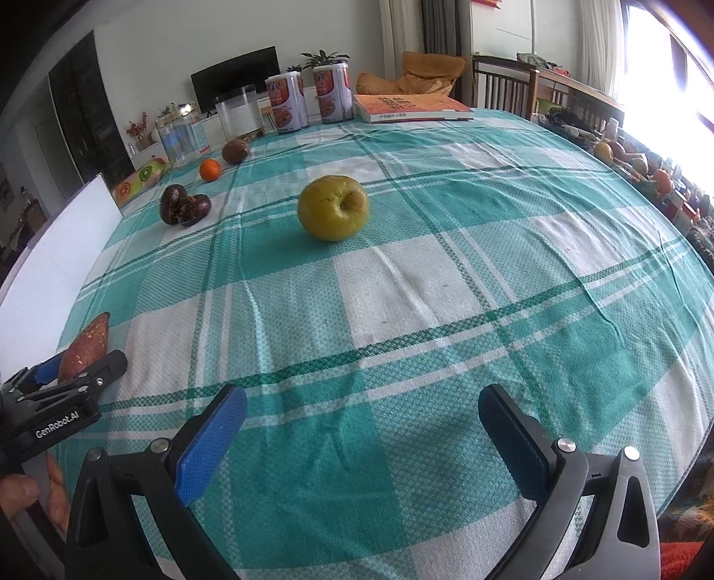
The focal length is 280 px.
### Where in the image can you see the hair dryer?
No hair dryer in this image.

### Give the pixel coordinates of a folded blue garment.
Can't see any folded blue garment.

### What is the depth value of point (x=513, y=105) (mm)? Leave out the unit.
1373

